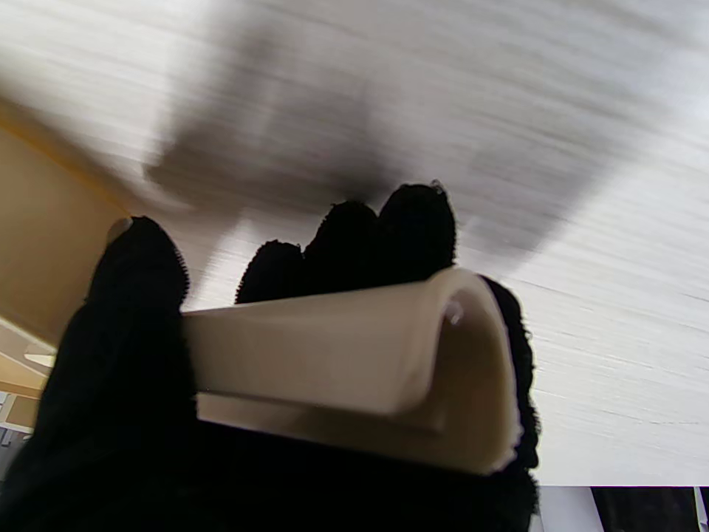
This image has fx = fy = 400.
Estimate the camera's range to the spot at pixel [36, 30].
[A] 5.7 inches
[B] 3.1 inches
B
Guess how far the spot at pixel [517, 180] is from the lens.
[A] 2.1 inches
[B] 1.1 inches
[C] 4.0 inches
C
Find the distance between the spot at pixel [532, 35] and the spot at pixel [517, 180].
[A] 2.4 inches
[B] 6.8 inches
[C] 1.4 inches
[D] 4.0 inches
C
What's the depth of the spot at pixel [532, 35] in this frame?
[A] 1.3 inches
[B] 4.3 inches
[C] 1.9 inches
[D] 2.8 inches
D
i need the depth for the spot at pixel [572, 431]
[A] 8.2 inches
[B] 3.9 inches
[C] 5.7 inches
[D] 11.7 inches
D
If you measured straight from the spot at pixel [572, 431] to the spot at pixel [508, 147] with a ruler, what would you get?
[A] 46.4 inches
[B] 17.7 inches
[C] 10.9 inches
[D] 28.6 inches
C
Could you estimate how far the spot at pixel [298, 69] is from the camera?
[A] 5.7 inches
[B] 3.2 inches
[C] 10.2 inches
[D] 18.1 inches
B
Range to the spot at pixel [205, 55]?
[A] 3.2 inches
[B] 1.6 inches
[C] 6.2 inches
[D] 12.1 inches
A
